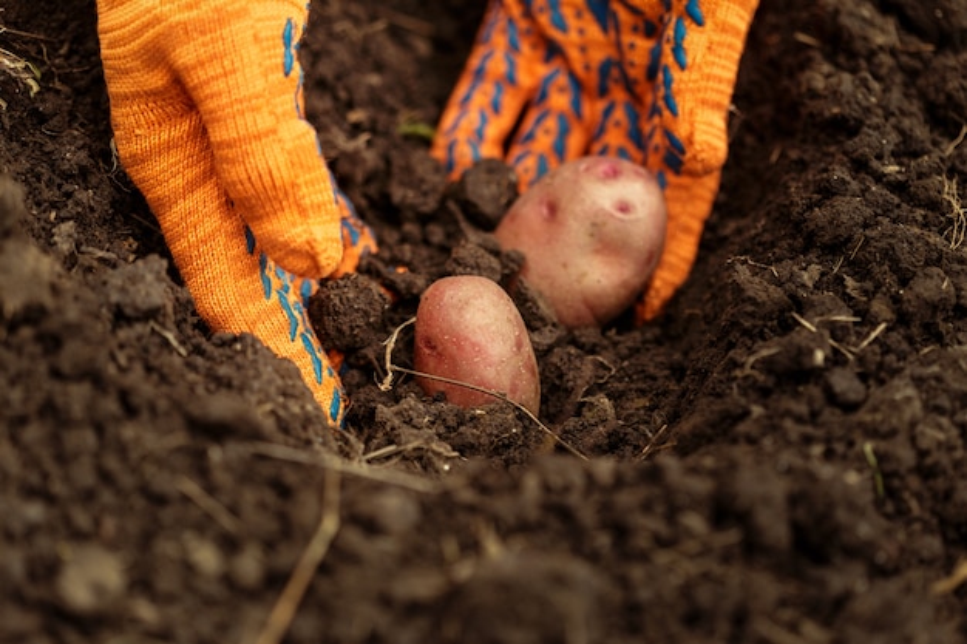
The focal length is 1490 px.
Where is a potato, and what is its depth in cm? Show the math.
Pixel: (589, 237)
Edges: (558, 320), (621, 159)
Apparent size = √((621 - 558)² + (320 - 159)²) = 173 px
Physical size ≈ 5.9 cm
Distance = focal length × physical size / apparent size = 1490 × 5.9 / 173 = 50.8 cm
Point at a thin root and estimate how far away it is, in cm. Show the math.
Pixel: (464, 385)
Edges: (383, 343), (586, 456)
Apparent size = √((586 - 383)² + (456 - 343)²) = 232 px
Physical size ≈ 7.4 cm
Distance = focal length × physical size / apparent size = 1490 × 7.4 / 232 = 47.5 cm
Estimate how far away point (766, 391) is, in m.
0.42
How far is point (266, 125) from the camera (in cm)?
42.9
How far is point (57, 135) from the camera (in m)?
0.47
